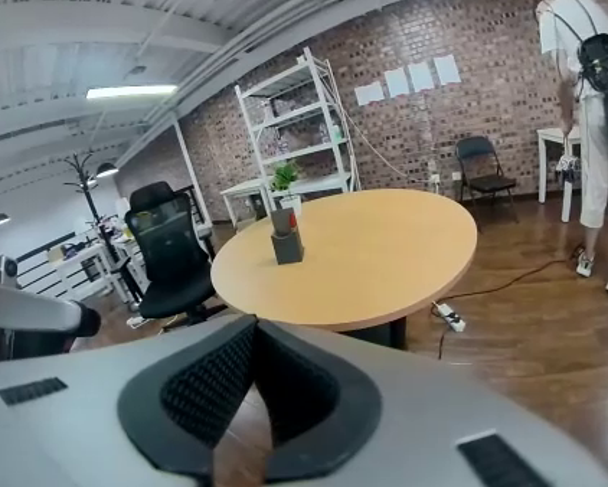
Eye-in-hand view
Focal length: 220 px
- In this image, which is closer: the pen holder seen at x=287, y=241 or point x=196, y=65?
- the pen holder seen at x=287, y=241
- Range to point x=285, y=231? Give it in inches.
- ~27.8 in
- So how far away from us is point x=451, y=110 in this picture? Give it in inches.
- ~73.3 in
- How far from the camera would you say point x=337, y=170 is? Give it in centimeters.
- ~270.0 cm
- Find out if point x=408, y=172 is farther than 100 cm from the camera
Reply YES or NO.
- YES
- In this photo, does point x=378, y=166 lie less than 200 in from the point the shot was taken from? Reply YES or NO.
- YES
